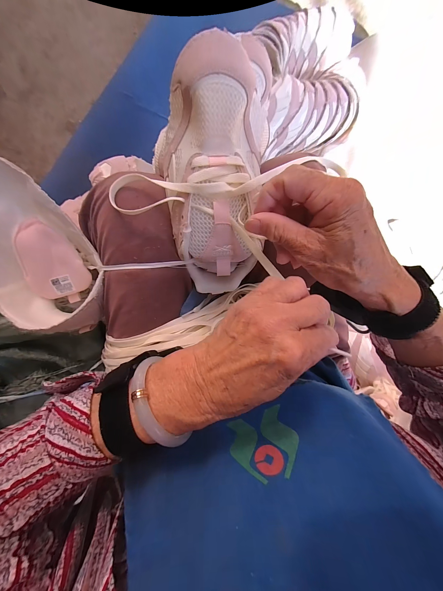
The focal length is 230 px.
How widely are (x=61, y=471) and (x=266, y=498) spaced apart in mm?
147

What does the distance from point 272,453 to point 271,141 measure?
0.62 m

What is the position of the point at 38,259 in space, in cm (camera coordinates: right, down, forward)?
(-24.4, -4.8, 30.4)

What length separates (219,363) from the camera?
0.509 feet

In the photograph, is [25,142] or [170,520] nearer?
[170,520]

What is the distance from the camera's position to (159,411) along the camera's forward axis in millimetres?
152

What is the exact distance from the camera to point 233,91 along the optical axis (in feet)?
0.61

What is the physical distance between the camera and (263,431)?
0.23 metres

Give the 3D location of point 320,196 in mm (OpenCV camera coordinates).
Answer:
(67, -66, 153)

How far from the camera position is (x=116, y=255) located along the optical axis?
257 millimetres

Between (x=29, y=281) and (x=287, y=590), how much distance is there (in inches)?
15.65

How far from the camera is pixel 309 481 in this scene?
18.4 cm

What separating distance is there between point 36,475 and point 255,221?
231 mm

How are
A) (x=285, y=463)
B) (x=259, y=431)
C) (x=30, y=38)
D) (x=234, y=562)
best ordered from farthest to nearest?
(x=30, y=38), (x=259, y=431), (x=285, y=463), (x=234, y=562)

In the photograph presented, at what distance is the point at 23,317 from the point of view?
29.4 centimetres

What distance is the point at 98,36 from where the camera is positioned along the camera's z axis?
63.6cm

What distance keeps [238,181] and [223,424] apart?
24.0cm

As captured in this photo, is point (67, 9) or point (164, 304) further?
point (67, 9)

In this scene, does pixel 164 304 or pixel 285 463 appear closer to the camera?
pixel 285 463

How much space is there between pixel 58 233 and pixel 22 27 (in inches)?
30.21

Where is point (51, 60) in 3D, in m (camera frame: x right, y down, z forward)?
(-0.464, -0.640, 0.620)

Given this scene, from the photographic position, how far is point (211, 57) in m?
0.17

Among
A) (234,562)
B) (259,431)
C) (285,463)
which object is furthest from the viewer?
(259,431)
